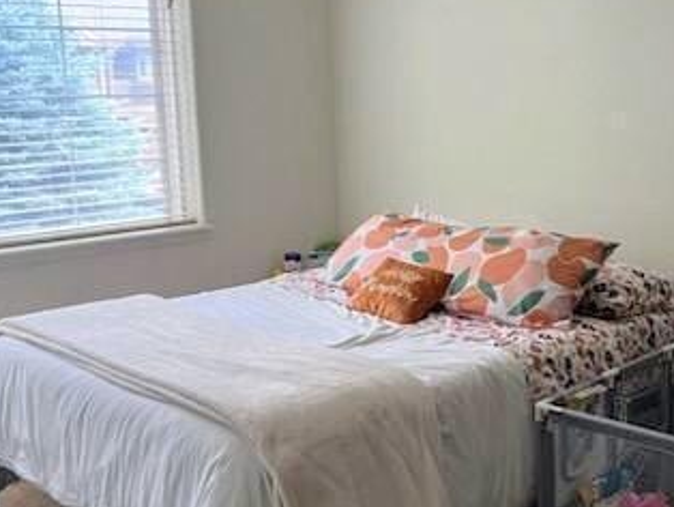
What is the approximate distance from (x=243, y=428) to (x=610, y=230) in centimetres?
211

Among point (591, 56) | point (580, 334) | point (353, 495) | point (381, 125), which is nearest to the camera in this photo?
point (353, 495)

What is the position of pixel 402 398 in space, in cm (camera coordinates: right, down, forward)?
(17, 37, 252)

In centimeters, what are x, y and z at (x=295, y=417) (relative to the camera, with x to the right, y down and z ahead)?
(-9, 38, 232)

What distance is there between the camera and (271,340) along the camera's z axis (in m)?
2.98

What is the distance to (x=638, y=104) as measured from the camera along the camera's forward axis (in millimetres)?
3676

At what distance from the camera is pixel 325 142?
4972mm

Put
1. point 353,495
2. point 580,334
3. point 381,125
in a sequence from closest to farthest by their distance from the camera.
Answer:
point 353,495 → point 580,334 → point 381,125

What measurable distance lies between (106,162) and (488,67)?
1.69 meters

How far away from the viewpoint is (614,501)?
8.72ft

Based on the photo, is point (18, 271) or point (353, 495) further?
point (18, 271)

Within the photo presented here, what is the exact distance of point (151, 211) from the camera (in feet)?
14.9

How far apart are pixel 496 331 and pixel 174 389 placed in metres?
1.12

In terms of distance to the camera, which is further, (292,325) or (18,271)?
(18,271)

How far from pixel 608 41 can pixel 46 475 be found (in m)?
2.52

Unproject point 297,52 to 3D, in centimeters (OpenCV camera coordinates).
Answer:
(-18, -96, 481)

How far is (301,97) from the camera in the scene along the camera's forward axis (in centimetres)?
485

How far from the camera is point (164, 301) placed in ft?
11.4

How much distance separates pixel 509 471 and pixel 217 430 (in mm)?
910

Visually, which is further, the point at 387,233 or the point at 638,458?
the point at 387,233

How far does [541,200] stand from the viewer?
13.4 ft

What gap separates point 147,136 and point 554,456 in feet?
8.32

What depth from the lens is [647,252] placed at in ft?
12.3
